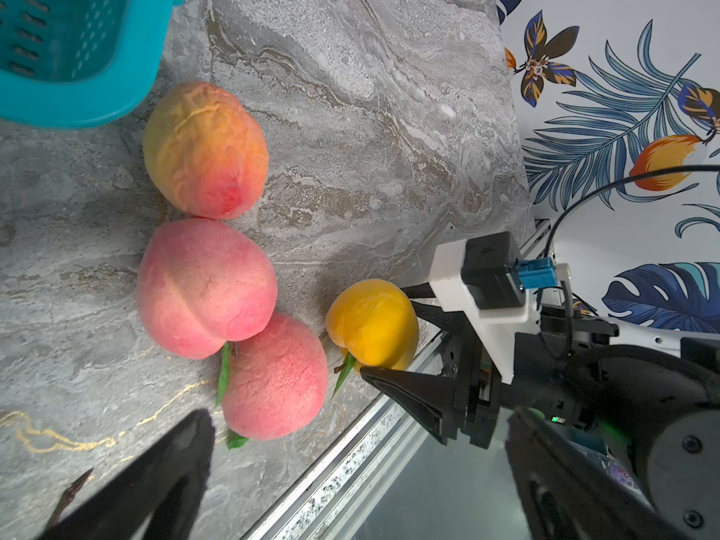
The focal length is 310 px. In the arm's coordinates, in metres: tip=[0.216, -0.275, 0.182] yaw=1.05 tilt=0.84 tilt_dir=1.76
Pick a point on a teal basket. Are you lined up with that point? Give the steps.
Teal basket: at (47, 86)
Going straight down, the gripper lands at: (228, 345)
Gap right in the picture ≈ -0.077 m
Gap up in the picture ≈ 0.100 m
Picture right, in the arm's axes = (cos(yaw), sin(yaw)) = (cos(1.05), sin(1.05)) = (0.498, 0.867)
Picture up, in the arm's axes = (-sin(yaw), cos(yaw)) = (-0.867, 0.498)
Move = gap right × picture right + gap up × picture up = -0.077 × (0.498, 0.867) + 0.100 × (-0.867, 0.498) = (-0.125, -0.017) m
Goal = tip + move = (0.216, -0.275) + (-0.125, -0.017) = (0.091, -0.292) m
Distance to move = √((-0.125)² + (-0.017)²) = 0.126 m
Lined up (within 0.02 m)? 0.126 ≥ 0.02, so no
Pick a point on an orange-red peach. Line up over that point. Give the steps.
Orange-red peach: at (204, 149)
Going straight down, the gripper lands at: (228, 345)
Gap right in the picture ≈ -0.022 m
Gap up in the picture ≈ 0.103 m
Picture right, in the arm's axes = (cos(yaw), sin(yaw)) = (cos(1.05), sin(1.05)) = (0.498, 0.867)
Picture up, in the arm's axes = (-sin(yaw), cos(yaw)) = (-0.867, 0.498)
Move = gap right × picture right + gap up × picture up = -0.022 × (0.498, 0.867) + 0.103 × (-0.867, 0.498) = (-0.100, 0.032) m
Goal = tip + move = (0.216, -0.275) + (-0.100, 0.032) = (0.116, -0.243) m
Distance to move = √((-0.100)² + 0.032²) = 0.105 m
Lined up before moving (within 0.02 m)? 0.105 ≥ 0.02, so no
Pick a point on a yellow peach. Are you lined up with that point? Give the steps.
Yellow peach: at (373, 324)
Going straight down, the gripper lands at: (228, 345)
Gap right in the picture ≈ 0.104 m
Gap up in the picture ≈ 0.003 m
Picture right, in the arm's axes = (cos(yaw), sin(yaw)) = (cos(1.05), sin(1.05)) = (0.498, 0.867)
Picture up, in the arm's axes = (-sin(yaw), cos(yaw)) = (-0.867, 0.498)
Move = gap right × picture right + gap up × picture up = 0.104 × (0.498, 0.867) + 0.003 × (-0.867, 0.498) = (0.049, 0.092) m
Goal = tip + move = (0.216, -0.275) + (0.049, 0.092) = (0.265, -0.183) m
Distance to move = √(0.049² + 0.092²) = 0.104 m
Lined up (within 0.02 m)? 0.104 ≥ 0.02, so no
